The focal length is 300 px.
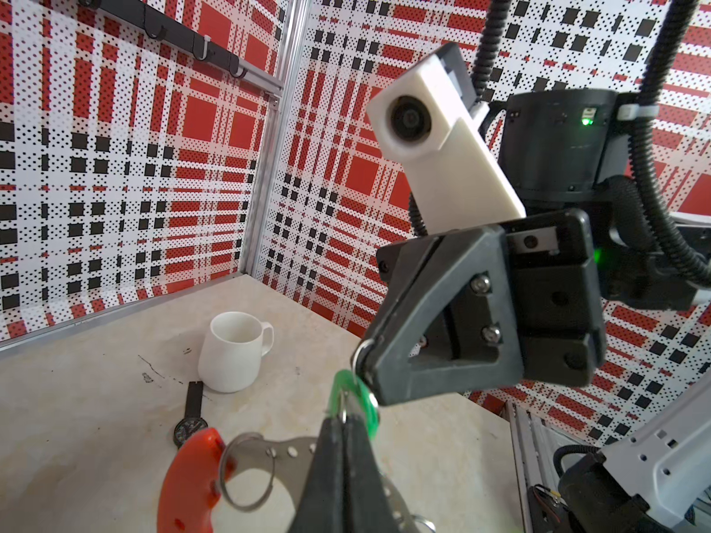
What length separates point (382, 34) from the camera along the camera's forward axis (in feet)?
2.057

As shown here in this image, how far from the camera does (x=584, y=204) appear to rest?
0.625 feet

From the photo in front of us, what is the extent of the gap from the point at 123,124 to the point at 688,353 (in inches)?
40.48

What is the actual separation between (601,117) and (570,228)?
0.088 meters

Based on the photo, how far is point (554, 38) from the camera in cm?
53.4

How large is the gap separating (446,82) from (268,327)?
47.0cm

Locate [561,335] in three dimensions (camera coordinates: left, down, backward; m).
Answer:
(-0.086, 0.027, -0.131)

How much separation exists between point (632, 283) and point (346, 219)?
1.938ft

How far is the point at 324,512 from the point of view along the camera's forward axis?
0.200 feet

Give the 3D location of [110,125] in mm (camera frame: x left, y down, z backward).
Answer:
(380, -204, -445)

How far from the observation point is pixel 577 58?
1.738 ft

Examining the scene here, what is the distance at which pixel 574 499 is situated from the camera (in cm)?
35.5

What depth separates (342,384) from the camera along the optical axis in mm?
99

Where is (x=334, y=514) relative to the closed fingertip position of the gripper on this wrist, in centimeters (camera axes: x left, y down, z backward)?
(-0.1, -0.3, 3.4)

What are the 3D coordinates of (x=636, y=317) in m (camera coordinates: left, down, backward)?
(-0.513, 0.088, -0.574)

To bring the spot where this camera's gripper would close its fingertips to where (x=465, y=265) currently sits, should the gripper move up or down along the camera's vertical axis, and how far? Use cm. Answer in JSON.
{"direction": "up", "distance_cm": 5.0}

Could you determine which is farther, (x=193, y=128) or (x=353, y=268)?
(x=353, y=268)

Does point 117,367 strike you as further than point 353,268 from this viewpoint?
No

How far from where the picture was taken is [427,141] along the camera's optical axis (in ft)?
0.434

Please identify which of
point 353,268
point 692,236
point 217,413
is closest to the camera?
point 692,236

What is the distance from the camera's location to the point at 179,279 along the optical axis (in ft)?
2.261

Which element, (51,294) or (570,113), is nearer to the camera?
(570,113)

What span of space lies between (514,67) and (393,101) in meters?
0.580

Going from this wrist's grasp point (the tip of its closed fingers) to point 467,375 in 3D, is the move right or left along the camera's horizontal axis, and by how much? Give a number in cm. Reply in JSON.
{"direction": "right", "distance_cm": 4.9}

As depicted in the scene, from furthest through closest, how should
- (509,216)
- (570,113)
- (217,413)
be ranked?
(217,413)
(570,113)
(509,216)

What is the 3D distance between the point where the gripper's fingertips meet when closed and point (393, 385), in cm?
2.3

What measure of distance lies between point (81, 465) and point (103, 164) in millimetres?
399
